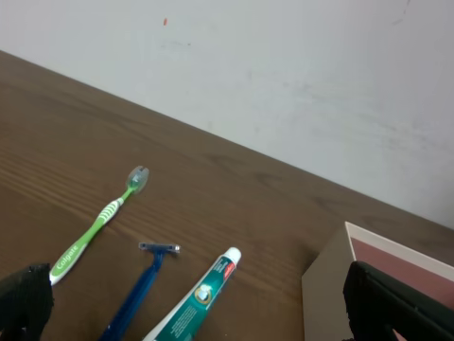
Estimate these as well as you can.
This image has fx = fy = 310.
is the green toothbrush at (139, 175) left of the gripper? Yes.
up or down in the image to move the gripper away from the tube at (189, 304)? Up.
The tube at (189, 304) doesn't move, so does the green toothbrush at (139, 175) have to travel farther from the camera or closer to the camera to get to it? Closer.
